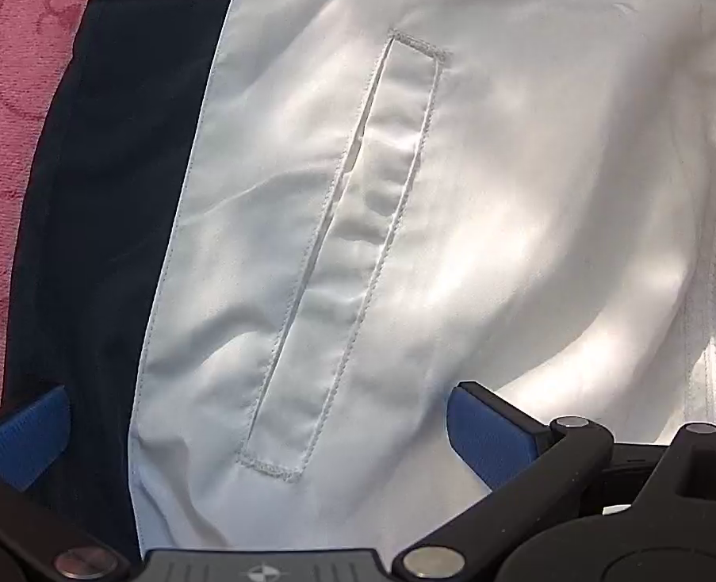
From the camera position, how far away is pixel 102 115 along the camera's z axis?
14.9 cm

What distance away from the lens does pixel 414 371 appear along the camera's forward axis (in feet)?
0.498

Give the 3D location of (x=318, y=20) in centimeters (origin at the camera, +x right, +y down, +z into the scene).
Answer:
(-1.0, -8.0, 16.2)

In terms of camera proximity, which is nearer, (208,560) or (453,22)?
(208,560)

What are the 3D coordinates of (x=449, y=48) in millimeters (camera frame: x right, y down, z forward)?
(29, -71, 166)

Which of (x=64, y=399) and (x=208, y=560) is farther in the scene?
(x=64, y=399)

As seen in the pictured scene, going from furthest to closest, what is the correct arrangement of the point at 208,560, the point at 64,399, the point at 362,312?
the point at 362,312 > the point at 64,399 > the point at 208,560

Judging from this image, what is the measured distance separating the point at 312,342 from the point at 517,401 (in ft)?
0.189

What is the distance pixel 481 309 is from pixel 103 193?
106 millimetres

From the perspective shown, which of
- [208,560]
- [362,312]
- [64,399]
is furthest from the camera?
[362,312]

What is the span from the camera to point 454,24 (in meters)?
0.167

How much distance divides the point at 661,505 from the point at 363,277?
9.8 centimetres

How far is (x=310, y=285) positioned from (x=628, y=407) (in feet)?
0.327

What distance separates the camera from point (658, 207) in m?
0.170

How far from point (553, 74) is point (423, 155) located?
51 millimetres

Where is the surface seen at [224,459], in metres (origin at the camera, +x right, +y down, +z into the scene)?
(-0.033, 0.043, 0.144)

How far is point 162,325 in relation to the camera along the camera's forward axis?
14.6cm

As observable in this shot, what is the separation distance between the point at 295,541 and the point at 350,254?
76 millimetres

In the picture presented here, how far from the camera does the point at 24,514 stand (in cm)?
6.8

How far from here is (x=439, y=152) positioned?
0.162 meters

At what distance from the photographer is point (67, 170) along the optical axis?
0.145 metres

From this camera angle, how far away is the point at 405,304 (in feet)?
0.506

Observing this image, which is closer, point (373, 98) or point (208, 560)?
point (208, 560)
